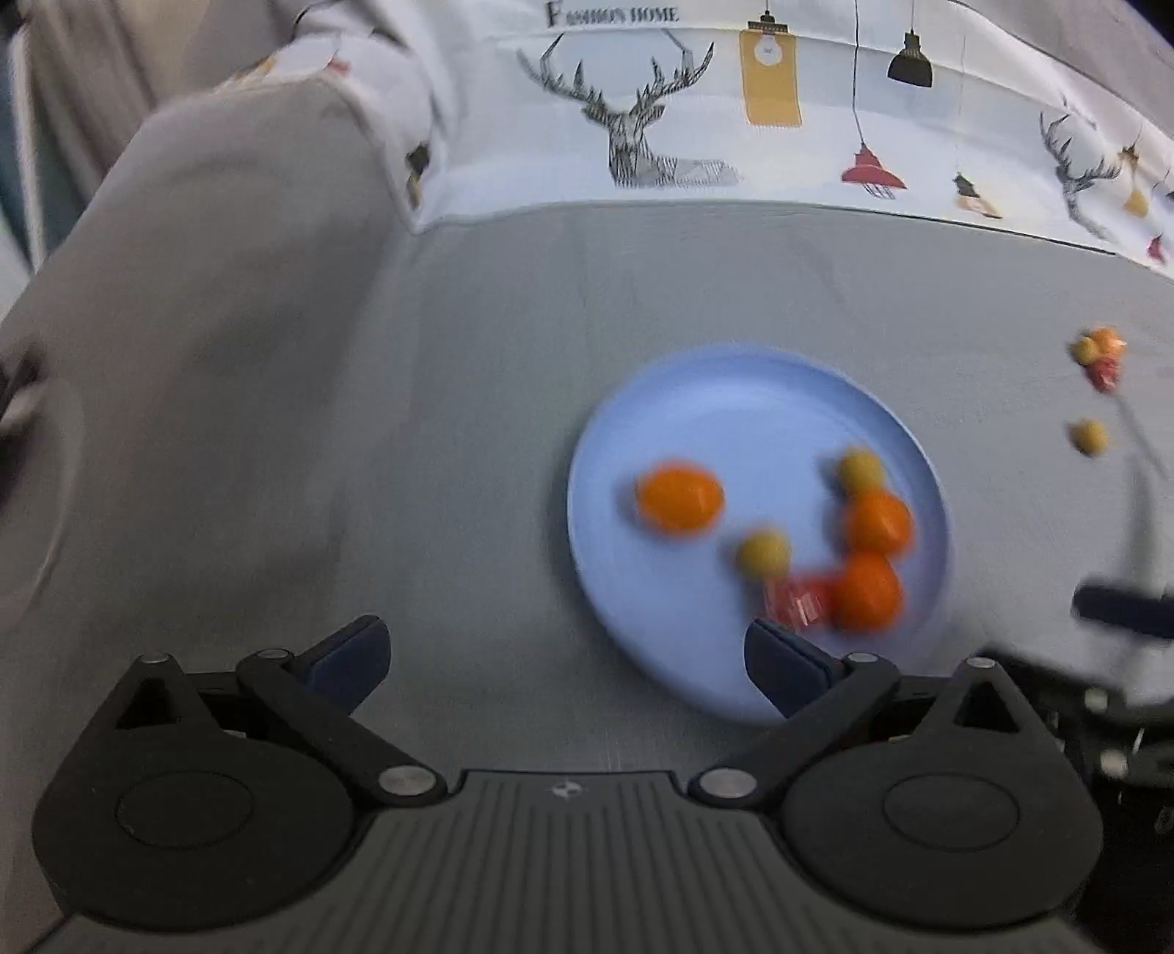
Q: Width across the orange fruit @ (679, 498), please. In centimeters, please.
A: The orange fruit @ (679, 498): about 4.1cm.
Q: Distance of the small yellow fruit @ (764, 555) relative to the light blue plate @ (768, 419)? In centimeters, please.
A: Straight line: 8.7cm.
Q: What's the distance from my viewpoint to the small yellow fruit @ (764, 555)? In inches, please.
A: I'd say 9.5in.
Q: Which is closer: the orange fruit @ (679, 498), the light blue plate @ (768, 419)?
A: The orange fruit is nearer the lens.
